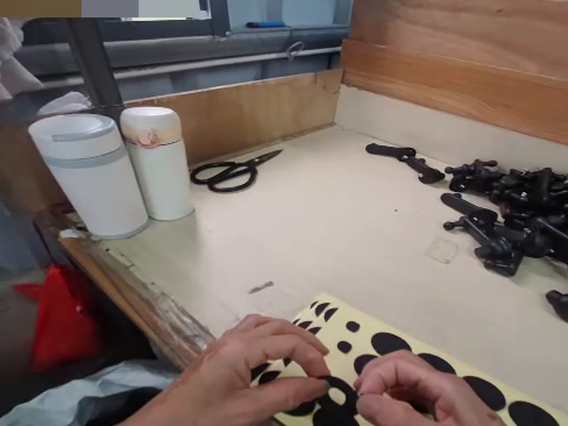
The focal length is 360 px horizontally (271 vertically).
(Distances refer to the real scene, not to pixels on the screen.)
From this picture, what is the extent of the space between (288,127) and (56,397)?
637 millimetres

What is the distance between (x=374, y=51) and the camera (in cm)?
64.1

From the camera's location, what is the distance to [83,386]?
0.481 meters

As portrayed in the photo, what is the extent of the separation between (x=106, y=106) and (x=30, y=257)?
1.606 feet

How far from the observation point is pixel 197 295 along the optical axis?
16.15 inches

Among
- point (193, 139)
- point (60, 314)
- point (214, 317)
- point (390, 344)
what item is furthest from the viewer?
point (60, 314)

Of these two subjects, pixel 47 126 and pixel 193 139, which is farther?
pixel 193 139

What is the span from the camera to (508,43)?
48.6cm

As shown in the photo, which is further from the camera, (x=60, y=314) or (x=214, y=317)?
(x=60, y=314)

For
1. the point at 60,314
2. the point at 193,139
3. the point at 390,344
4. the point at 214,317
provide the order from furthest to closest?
the point at 60,314, the point at 193,139, the point at 214,317, the point at 390,344

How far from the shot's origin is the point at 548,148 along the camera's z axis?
53.8cm

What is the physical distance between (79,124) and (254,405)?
13.95 inches

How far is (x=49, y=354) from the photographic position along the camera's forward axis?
2.421 ft

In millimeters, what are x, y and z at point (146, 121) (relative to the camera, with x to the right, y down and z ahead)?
(-143, -130, 396)

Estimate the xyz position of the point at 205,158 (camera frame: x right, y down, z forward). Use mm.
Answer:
(-135, -128, 647)

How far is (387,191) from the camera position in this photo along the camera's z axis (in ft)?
1.898

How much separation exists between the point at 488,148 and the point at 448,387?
1.801ft

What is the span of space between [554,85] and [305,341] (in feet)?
1.862

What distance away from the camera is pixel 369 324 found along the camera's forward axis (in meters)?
0.366

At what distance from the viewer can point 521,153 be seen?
1.853ft

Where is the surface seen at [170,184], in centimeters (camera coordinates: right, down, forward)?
(-14.1, -5.0, 48.1)

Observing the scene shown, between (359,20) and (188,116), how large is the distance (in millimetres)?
402

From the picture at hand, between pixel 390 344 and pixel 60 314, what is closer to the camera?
pixel 390 344
